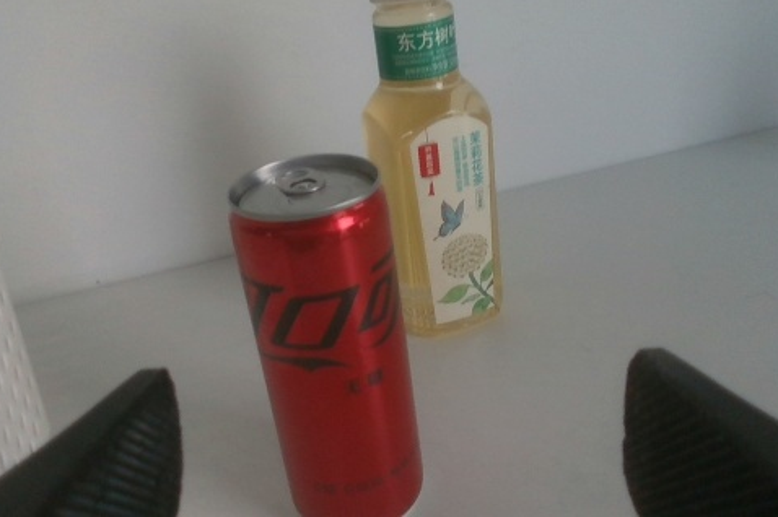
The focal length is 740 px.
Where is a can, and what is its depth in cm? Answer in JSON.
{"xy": [311, 238], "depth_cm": 23.4}
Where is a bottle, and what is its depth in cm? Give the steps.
Position in the image: (427, 116)
Opposite edges: (368, 150), (491, 134)
Size in pixels = √((491 − 368)² + (150 − 134)²) = 124 px
Real size ≈ 6.3 cm
Distance = focal length × real size / size in pixels = 740 × 6.3 / 124 = 37.6 cm
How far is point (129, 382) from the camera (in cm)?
11.0
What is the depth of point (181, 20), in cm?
47.7
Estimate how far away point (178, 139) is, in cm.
51.2
